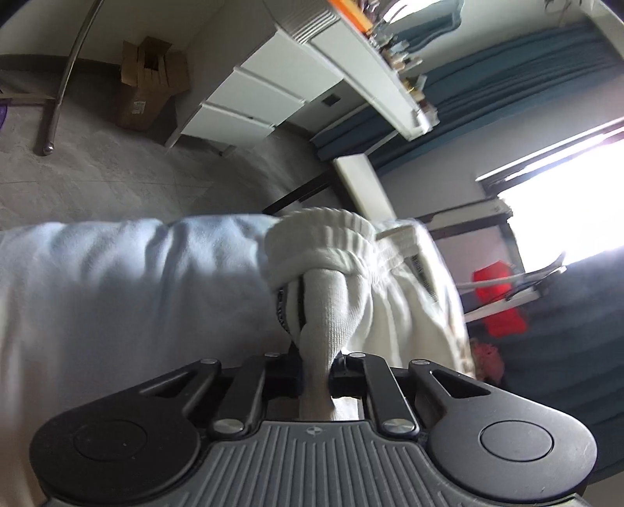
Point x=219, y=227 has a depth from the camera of 23.7 centimeters.
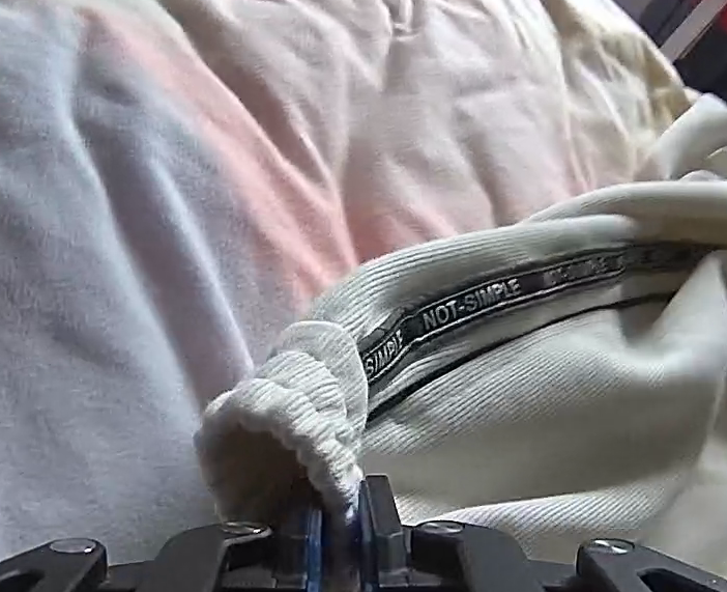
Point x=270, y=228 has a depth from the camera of 24.6 centimeters.
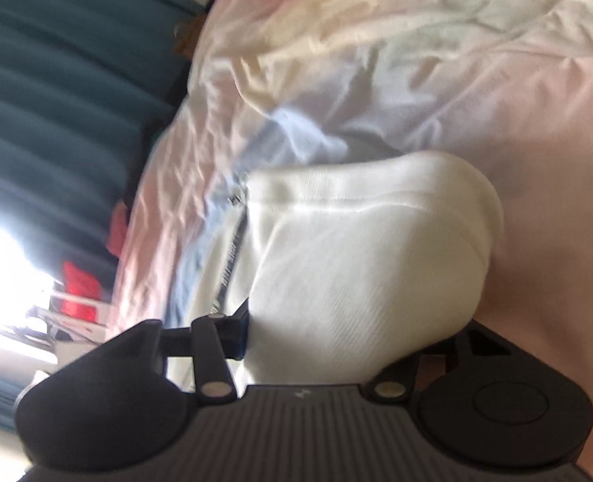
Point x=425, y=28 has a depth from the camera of 17.7 centimeters.
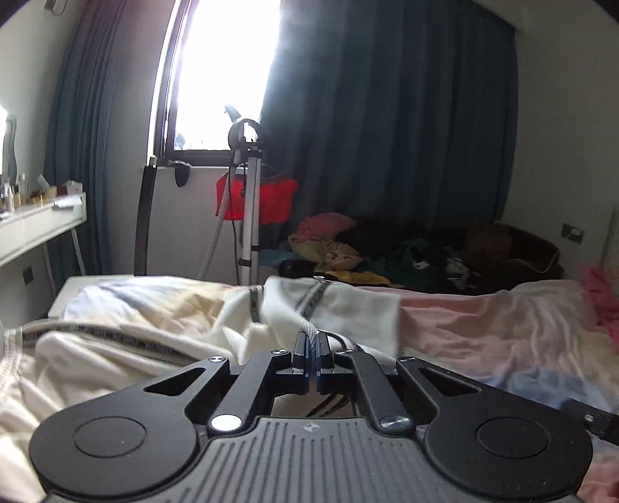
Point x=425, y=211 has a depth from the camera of 168.7 centimeters.
